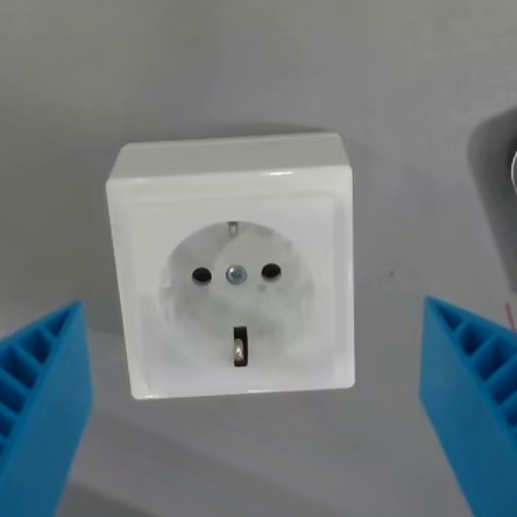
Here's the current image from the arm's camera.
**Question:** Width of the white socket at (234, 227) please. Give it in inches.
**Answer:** My estimate is 2.3 inches.

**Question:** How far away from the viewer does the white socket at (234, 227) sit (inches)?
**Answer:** It's roughly 8.6 inches from the lens.

